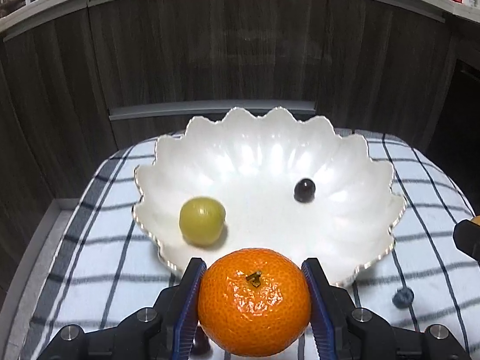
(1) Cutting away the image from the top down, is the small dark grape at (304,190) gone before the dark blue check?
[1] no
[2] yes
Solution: 2
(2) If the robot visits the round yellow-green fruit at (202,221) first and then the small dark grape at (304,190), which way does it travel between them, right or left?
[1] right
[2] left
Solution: 1
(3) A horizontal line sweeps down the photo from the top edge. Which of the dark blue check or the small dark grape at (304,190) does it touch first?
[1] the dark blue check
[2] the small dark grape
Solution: 2
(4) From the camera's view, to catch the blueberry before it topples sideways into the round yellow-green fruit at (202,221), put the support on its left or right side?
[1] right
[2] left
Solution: 2
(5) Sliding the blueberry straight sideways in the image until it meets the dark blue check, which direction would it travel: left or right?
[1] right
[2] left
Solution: 2
